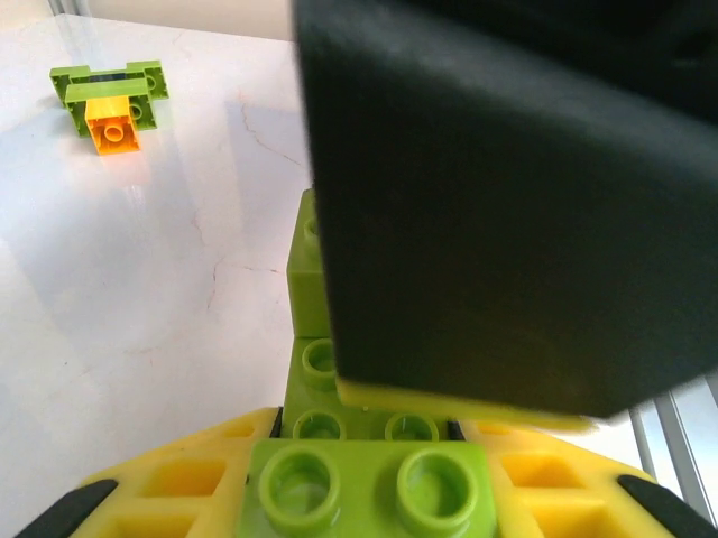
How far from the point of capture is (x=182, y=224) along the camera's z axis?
0.292 m

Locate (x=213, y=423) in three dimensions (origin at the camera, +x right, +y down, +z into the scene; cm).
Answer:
(-6.3, 6.7, 19.1)

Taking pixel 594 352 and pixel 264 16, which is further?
pixel 264 16

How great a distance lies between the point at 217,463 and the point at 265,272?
0.646ft

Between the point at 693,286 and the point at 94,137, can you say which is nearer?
the point at 693,286

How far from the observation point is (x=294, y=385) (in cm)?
8.6

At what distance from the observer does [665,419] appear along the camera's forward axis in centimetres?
20.5

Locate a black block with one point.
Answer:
[505, 202]

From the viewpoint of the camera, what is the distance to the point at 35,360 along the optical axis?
8.26 inches

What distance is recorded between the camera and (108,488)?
0.197ft

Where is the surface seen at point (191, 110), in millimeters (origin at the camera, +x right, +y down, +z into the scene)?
(-163, -153, 424)

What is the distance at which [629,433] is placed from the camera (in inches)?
7.82

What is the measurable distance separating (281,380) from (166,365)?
5.6cm

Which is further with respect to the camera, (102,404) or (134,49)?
(134,49)

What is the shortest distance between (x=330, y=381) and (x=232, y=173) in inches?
11.50

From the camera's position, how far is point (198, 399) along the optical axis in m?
0.199

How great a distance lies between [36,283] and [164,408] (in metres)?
0.122

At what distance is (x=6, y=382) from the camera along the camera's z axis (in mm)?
200
